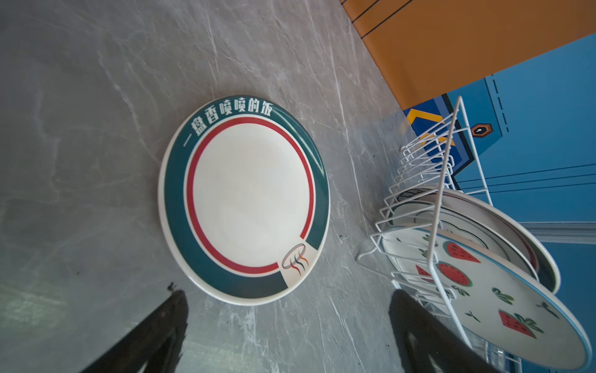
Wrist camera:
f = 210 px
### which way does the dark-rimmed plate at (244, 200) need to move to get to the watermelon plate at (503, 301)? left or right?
Right.

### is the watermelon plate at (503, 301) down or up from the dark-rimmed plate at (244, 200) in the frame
Down.

